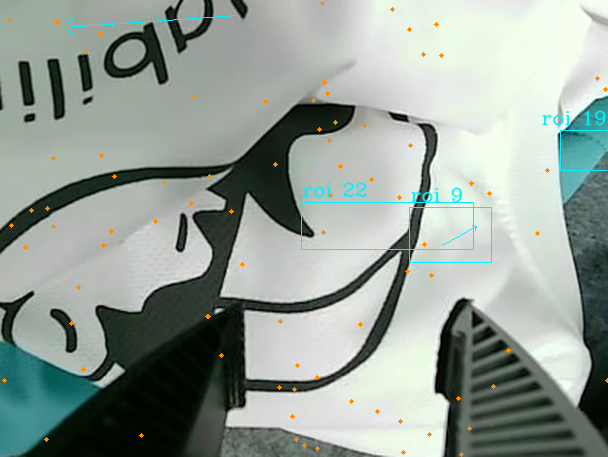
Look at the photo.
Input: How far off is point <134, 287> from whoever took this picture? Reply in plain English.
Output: The camera is 138 mm from point <134, 287>.
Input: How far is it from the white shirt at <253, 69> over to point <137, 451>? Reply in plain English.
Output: It comes to 64 mm.
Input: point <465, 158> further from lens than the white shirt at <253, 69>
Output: yes
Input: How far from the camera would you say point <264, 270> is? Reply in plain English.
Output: Maybe 136 mm.
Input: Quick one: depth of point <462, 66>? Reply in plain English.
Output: The camera is 129 mm from point <462, 66>.
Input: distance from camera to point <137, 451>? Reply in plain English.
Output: 91 mm.
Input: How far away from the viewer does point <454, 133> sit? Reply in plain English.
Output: Point <454, 133> sits about 149 mm away.
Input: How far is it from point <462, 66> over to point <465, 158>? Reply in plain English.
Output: Estimated: 29 mm.
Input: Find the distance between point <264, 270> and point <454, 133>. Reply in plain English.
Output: Straight line: 53 mm.
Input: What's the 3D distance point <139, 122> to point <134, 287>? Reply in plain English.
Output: 38 mm
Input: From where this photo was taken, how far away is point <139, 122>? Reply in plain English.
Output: Approximately 117 mm.
